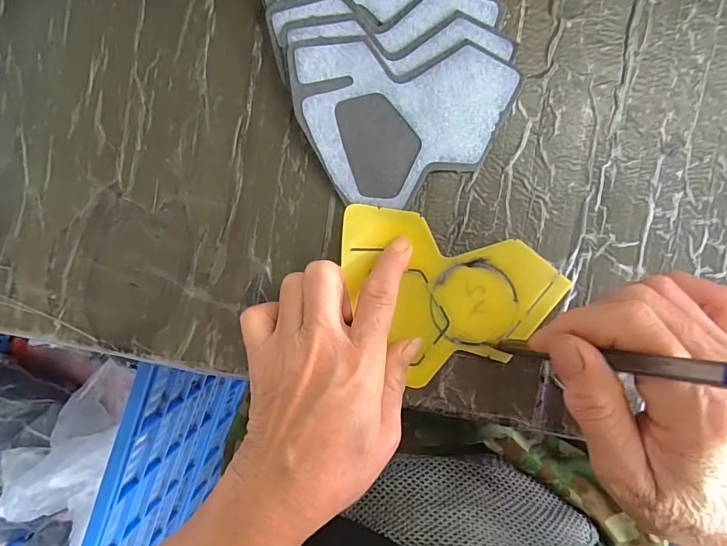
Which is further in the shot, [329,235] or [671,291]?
[329,235]

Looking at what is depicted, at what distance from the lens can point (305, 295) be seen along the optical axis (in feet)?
0.703

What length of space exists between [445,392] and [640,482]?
10.4cm

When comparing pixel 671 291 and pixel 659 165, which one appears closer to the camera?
pixel 671 291

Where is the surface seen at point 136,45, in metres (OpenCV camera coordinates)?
(-0.138, -0.138, 0.256)

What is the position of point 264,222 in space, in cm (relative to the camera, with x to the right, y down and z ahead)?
(-6.0, -3.1, 25.4)

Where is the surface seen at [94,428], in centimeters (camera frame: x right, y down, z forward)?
(-45.0, 26.0, 70.3)

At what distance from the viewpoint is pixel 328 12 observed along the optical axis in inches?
9.15

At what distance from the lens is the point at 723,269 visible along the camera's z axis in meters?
0.235

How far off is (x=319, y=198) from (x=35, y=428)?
29.43 inches

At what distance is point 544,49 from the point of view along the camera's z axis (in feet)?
0.784

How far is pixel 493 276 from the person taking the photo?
24.1 cm

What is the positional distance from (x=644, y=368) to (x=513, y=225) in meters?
0.110

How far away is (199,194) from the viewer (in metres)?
0.256

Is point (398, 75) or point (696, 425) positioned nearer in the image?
point (696, 425)

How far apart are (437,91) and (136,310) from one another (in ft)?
0.730

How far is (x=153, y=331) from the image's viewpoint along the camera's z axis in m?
0.260

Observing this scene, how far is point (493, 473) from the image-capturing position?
27.8 centimetres

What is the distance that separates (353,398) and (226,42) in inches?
8.66

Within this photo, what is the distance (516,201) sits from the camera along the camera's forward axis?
24.3cm

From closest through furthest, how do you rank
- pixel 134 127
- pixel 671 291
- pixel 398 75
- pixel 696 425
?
1. pixel 696 425
2. pixel 671 291
3. pixel 398 75
4. pixel 134 127

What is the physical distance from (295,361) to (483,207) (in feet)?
0.449

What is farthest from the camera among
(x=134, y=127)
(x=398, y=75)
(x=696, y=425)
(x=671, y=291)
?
(x=134, y=127)
